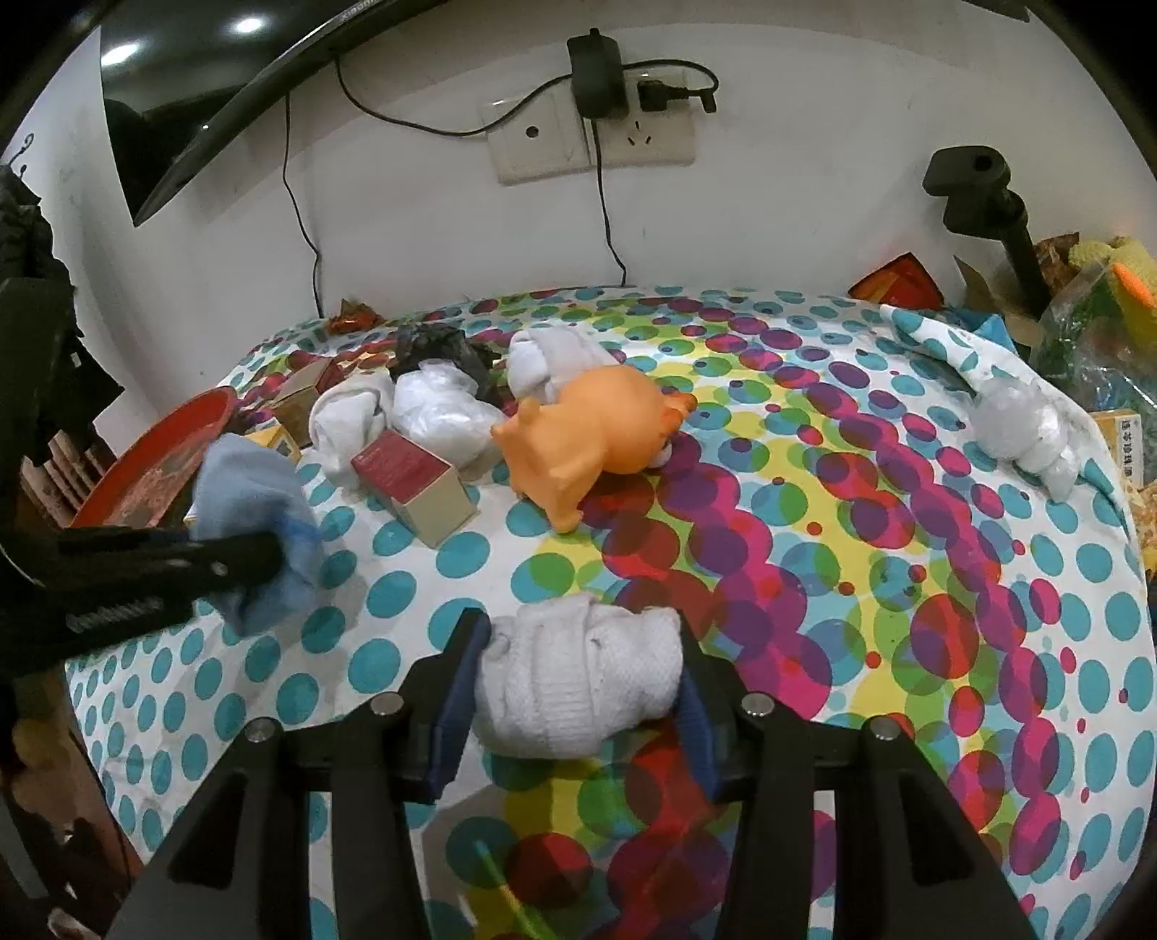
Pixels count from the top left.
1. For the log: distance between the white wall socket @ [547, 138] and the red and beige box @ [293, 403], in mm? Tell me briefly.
289 millimeters
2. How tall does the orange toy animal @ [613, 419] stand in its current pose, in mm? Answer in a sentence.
It's 47 millimeters tall.
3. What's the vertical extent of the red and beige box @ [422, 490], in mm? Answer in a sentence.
It's 29 millimeters tall.
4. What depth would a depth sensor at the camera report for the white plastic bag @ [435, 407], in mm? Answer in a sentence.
The white plastic bag @ [435, 407] sits about 206 millimeters away.
